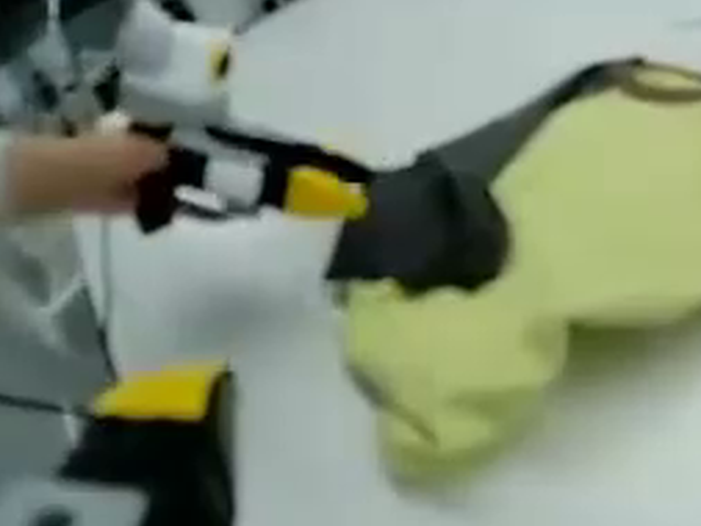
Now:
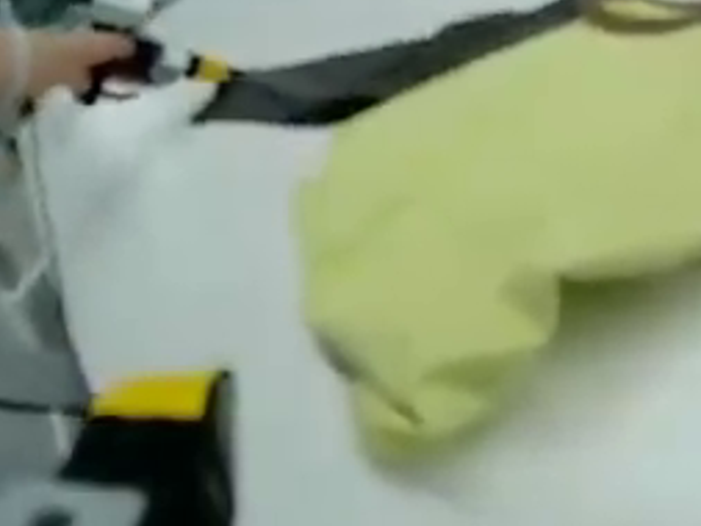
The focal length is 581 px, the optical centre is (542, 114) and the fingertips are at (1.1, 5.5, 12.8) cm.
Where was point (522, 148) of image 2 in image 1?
[550, 206]
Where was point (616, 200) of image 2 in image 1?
[631, 258]
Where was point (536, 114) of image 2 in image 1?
[566, 176]
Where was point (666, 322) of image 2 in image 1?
[665, 370]
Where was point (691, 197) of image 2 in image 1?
[699, 258]
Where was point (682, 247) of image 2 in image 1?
[684, 301]
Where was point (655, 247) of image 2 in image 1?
[659, 300]
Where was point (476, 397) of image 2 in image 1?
[488, 423]
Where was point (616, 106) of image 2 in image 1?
[640, 171]
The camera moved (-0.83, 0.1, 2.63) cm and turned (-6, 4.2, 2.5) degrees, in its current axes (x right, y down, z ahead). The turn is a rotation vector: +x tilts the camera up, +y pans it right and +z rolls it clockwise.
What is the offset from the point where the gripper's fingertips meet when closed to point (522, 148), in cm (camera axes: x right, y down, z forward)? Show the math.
Same point in image 1: (550, 206)
Lens distortion: small
Corrected for the turn = (550, 206) rotated by (6, -4.2, -2.5) degrees = (510, 145)
Parallax in x = 510 - 522 = -12 px
Pixels from centre = 510 - 542 = -32 px
Depth = (focal length * move right - pixels from centre * move ahead) / parallax = (581 * (-0.83) - (-32) * 2.63) / (-12) = (-482.23 - (-84.16)) / (-12) = -398.07 / (-12) = 33.2 cm
Right of the camera = (x - centre x) * depth / focal length = (522 - 542) * 33.2 / 581 = -1.1 cm
Down from the camera = (y - centre y) * depth / focal length = (148 - 114) * 33.2 / 581 = 1.9 cm
From the fingertips = (right, down, depth) - fingertips = (-1.1, 1.9, 33.2) - (1.1, 5.5, 12.8) = (-2.2, -3.6, 20.4) cm
Between the fingers? no
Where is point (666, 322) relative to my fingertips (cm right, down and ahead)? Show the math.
Same point in image 1: (665, 370)
Lens distortion: too large to triangulate
Estimated depth: about 21.4 cm
Right of the camera: about 4.8 cm
Down from the camera: about 8.2 cm
From the fingertips = (right, down, depth) - fingertips = (4.8, 8.2, 21.4) - (1.1, 5.5, 12.8) = (3.7, 2.7, 8.6) cm
Between the fingers? no
